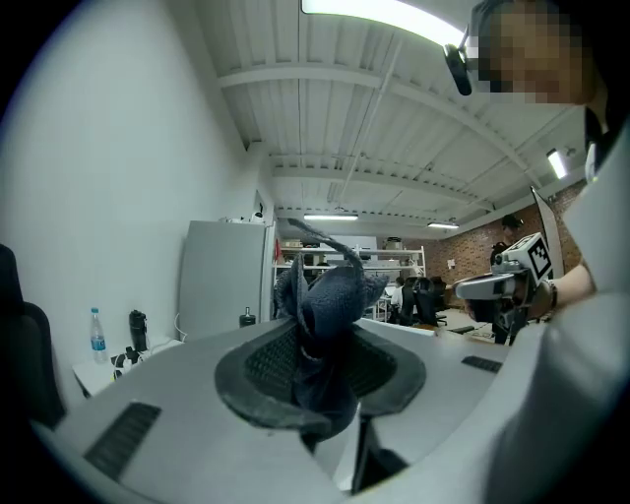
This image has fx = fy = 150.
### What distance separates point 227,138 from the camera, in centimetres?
117.1 centimetres

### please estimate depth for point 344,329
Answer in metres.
0.081 metres

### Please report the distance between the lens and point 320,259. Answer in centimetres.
375.8 centimetres

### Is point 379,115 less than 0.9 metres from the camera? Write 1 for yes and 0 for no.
0

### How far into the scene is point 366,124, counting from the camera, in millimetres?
1447 millimetres

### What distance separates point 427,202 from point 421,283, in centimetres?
275.6 centimetres

